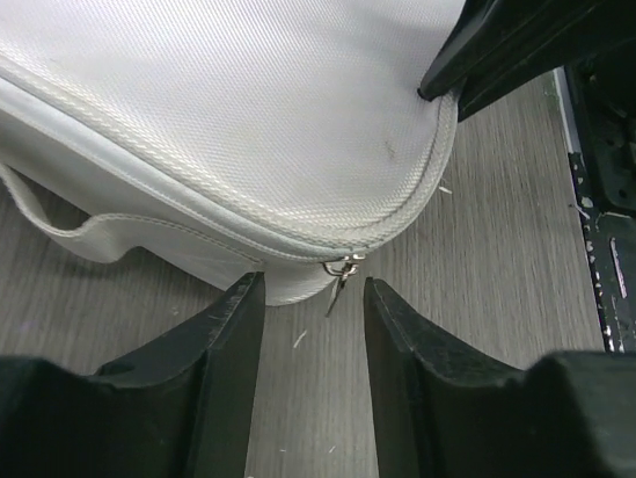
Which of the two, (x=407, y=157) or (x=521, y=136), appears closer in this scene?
(x=407, y=157)

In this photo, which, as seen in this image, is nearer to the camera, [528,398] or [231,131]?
[528,398]

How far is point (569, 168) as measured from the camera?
0.301m

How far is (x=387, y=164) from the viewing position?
0.475 feet

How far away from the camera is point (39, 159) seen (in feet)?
0.471

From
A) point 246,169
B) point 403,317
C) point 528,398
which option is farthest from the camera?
point 246,169

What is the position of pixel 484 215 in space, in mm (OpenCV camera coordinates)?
(98, -14, 266)

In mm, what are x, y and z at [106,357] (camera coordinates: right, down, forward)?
(-87, 48, 185)

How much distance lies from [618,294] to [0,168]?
12.46 inches

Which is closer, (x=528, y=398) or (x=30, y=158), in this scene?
(x=528, y=398)

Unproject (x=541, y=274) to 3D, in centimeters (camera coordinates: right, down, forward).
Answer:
(13.0, 2.0, 26.2)

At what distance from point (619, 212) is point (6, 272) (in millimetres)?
346

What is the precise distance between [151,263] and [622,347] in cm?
25.9

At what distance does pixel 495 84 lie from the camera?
0.149 metres

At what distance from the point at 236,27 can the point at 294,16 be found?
0.024 m

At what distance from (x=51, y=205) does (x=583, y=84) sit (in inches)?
13.62

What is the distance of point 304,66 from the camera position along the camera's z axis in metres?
0.158

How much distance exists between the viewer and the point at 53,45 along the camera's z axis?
0.128m

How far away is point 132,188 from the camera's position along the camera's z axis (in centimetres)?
12.6

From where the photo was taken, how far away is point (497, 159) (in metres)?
0.286

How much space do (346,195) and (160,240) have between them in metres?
0.070

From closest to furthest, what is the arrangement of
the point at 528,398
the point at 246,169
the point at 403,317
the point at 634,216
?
the point at 528,398 < the point at 403,317 < the point at 246,169 < the point at 634,216

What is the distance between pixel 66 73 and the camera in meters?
0.124
